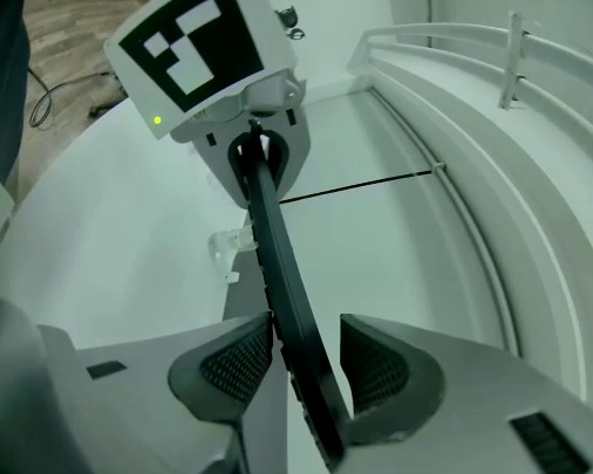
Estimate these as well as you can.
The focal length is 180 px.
* **distance camera to the surface at (392,103):** 1.302 m
* **depth order the surface at (229,162) vs the surface at (390,283) - farther:** The surface at (390,283)
* **distance between the surface at (390,283) and the surface at (369,98):** 2.012 m
* **more distant: the surface at (356,283) or the surface at (369,98):** The surface at (369,98)
* **the surface at (445,262) depth:** 0.584 m
* **measured depth of the surface at (414,174):** 0.864 m
